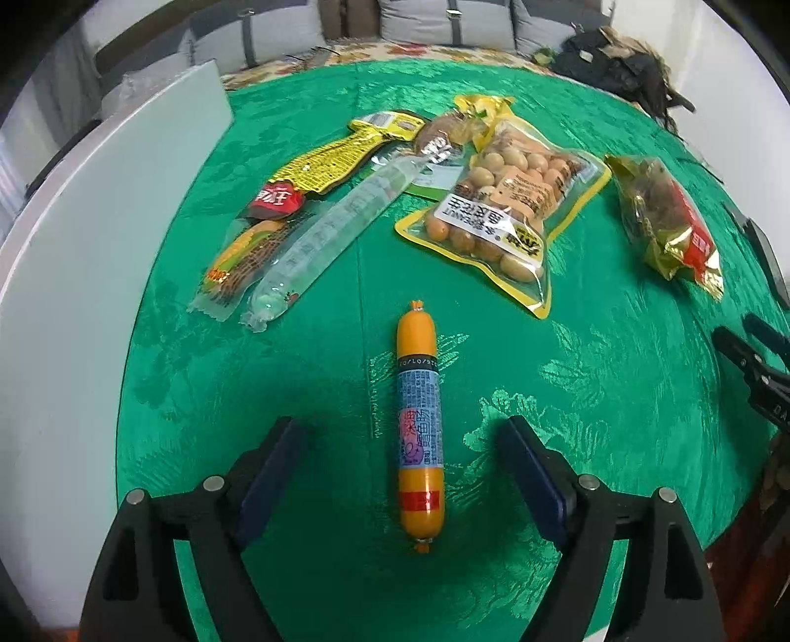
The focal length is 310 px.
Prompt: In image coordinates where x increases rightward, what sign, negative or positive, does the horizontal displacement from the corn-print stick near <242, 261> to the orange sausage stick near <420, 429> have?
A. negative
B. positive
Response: B

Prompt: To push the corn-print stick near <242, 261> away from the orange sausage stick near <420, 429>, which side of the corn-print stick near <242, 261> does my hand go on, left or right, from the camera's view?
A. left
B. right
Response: B

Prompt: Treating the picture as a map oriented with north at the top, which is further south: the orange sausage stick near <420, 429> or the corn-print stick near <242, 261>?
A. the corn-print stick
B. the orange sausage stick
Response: B

